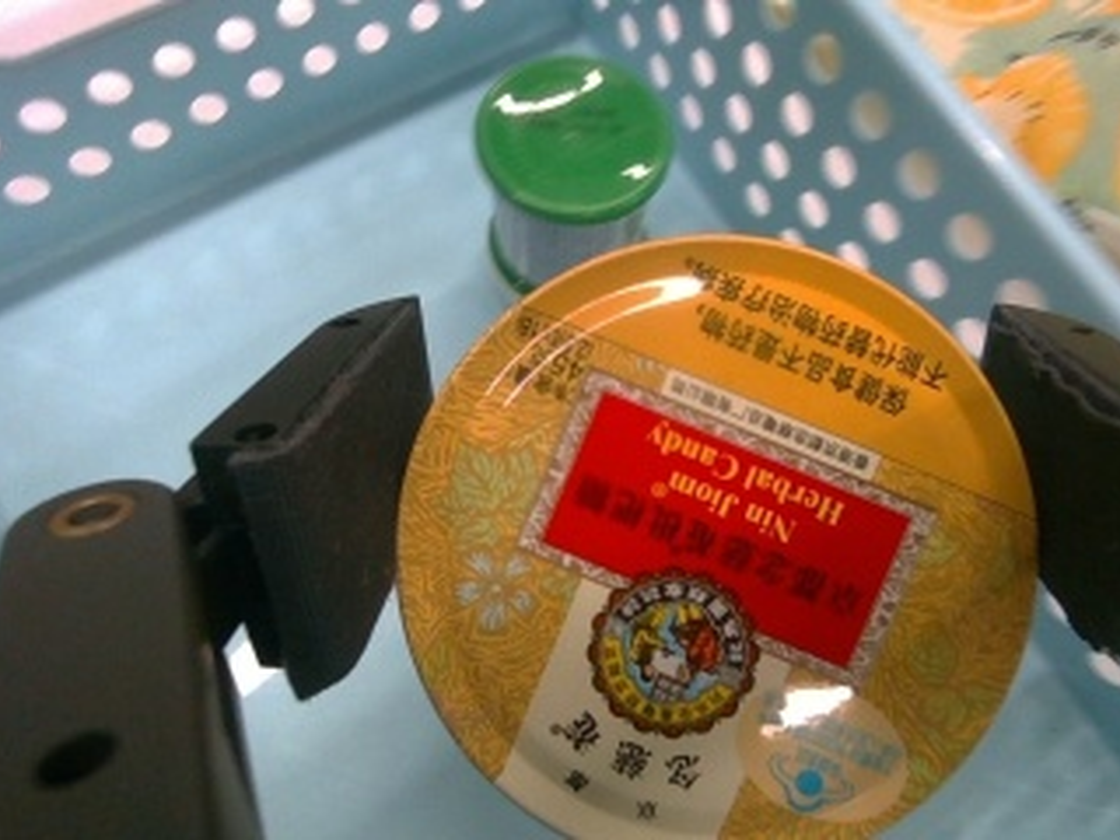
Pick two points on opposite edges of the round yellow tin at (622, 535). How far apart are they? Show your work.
True span ≈ 6.2 cm
Edges: (400, 535), (1034, 535)
Span in the image = 1034 − 400 = 634 px
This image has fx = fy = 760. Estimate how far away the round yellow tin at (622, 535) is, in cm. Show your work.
Distance from the camera = focal length × true span ÷ span in the image = 760 × 6.2 ÷ 634 = 7.4 cm
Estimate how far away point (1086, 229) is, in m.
0.196
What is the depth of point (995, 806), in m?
0.173
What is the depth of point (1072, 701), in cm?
18.1
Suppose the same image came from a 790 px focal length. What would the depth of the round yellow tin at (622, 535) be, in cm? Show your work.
Distance from the camera = focal length × true span ÷ span in the image = 790 × 6.2 ÷ 634 = 7.7 cm
